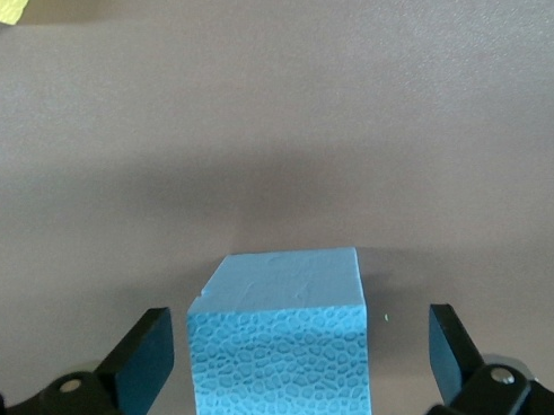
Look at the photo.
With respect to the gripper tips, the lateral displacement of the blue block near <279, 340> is 0.6 cm left.
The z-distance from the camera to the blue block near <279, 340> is 13.8 cm.
